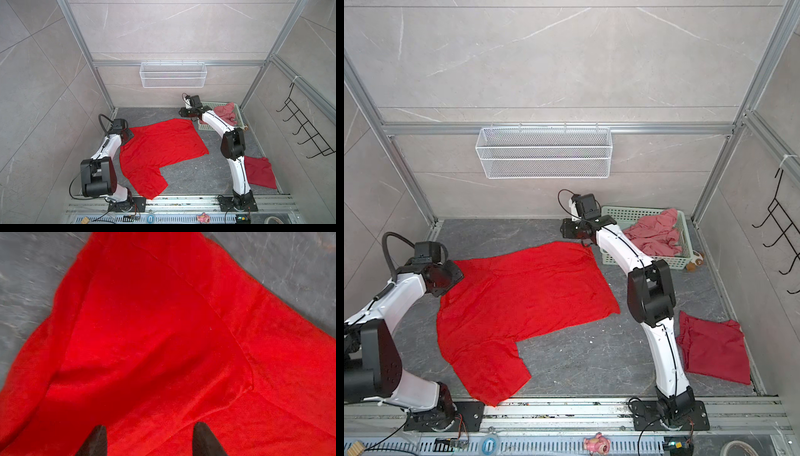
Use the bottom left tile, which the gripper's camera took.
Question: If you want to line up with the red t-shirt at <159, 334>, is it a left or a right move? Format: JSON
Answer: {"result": "right"}

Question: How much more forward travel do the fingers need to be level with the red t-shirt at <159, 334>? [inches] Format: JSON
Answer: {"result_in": 4.2}

